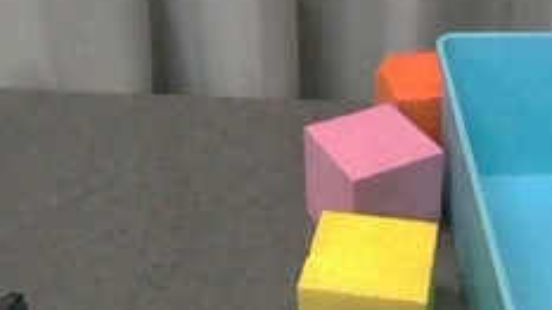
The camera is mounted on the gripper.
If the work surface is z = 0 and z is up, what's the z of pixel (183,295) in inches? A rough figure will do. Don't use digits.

zero inches

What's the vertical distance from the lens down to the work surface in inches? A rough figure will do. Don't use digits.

fourteen inches

